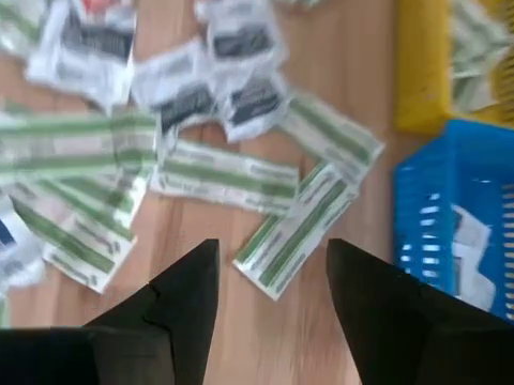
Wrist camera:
Operator: If you numbered the green-and-white strip packet at pixel (285,241) and the green-striped bandage packet at pixel (203,172) from left to right, which would get number 1: the green-and-white strip packet at pixel (285,241) or the green-striped bandage packet at pixel (203,172)?
Robot: The green-striped bandage packet.
Operator: A curtain is raised over the photo from its bottom edge. Which of the green-striped bandage packet at pixel (203,172) or the green-and-white strip packet at pixel (285,241) gets covered first?
Robot: The green-and-white strip packet.
Operator: If the wrist camera were rolled a half turn about its viewing axis before the shot, which side of the green-striped bandage packet at pixel (203,172) would the green-and-white strip packet at pixel (285,241) appear on, left or right?
Robot: Left.
Operator: Using top-left origin pixel coordinates, which of the green-striped bandage packet at pixel (203,172) or the green-and-white strip packet at pixel (285,241) has the maximum vertical coordinate?
Robot: The green-and-white strip packet.
